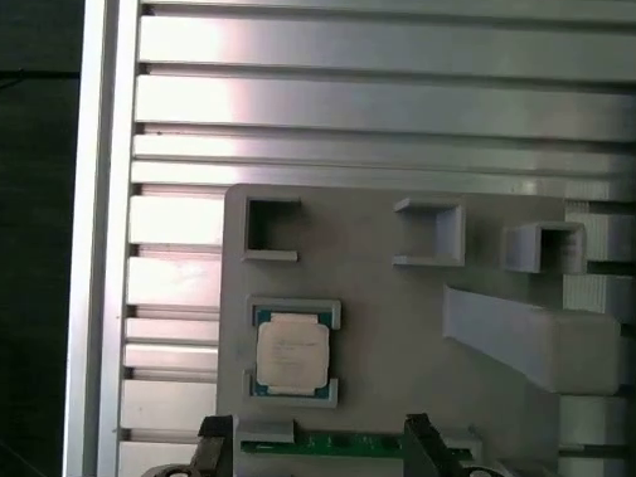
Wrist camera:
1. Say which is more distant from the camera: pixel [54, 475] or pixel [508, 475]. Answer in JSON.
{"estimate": "pixel [54, 475]"}
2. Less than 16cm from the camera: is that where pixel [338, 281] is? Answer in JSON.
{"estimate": false}
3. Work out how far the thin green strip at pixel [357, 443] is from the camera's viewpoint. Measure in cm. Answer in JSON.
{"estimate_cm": 30.4}
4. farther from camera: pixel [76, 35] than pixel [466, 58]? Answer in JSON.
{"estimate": true}
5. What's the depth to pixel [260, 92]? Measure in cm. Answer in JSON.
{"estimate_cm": 32.6}
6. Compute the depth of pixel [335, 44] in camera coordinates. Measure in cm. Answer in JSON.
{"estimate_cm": 33.0}
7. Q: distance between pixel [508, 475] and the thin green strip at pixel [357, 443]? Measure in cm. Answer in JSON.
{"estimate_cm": 9.3}
